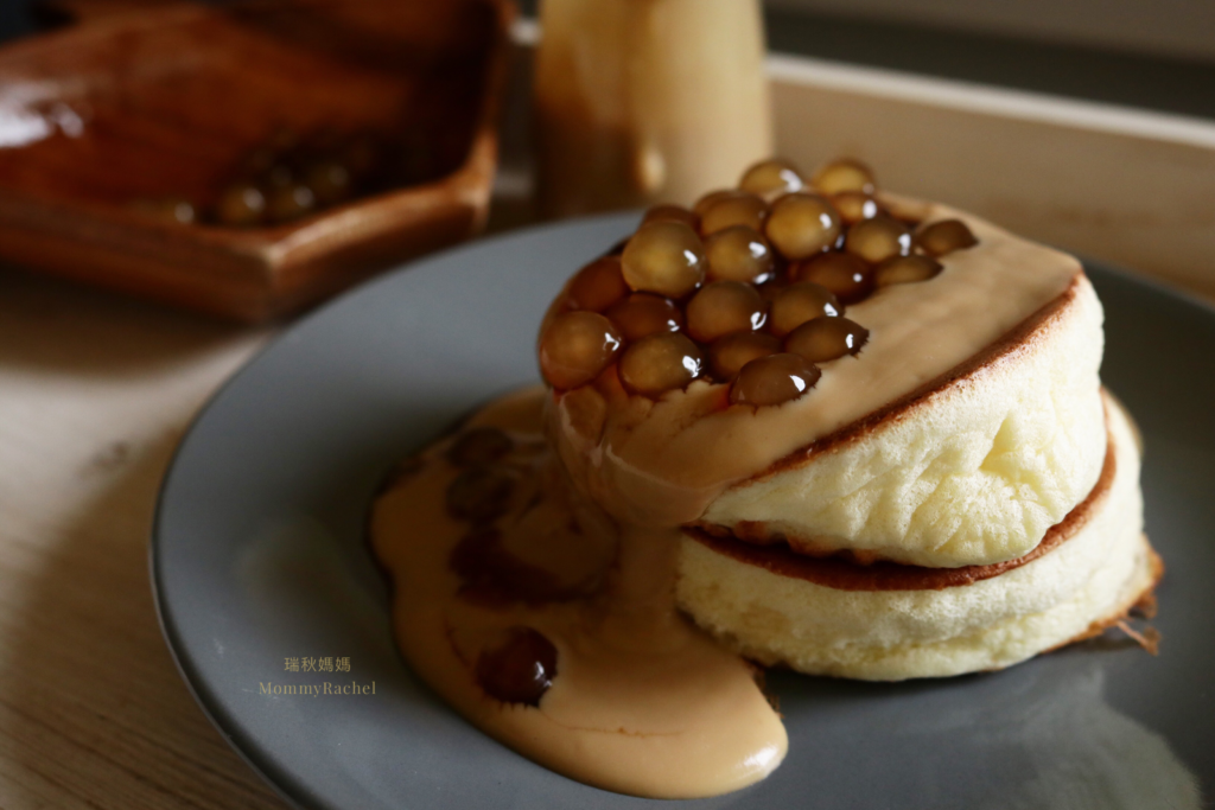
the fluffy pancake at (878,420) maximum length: 8.8 cm
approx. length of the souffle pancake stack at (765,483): 13.0 cm
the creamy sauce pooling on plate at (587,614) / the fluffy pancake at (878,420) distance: 6.5 cm
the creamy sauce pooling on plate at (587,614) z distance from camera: 28.5 cm
